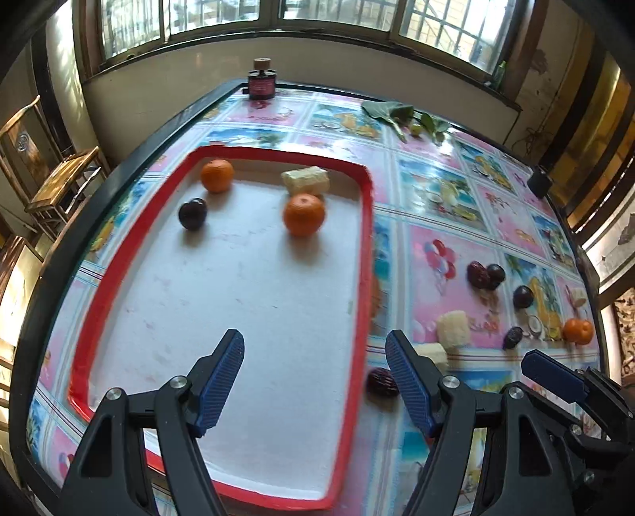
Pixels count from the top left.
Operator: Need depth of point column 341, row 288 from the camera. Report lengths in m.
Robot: 0.193 m
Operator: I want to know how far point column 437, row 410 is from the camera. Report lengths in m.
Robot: 0.061 m
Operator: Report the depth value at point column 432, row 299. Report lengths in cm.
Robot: 19.9 cm
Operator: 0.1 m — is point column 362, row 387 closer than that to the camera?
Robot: No
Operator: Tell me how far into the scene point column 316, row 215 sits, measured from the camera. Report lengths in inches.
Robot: 7.6 in
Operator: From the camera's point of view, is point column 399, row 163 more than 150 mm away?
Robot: Yes
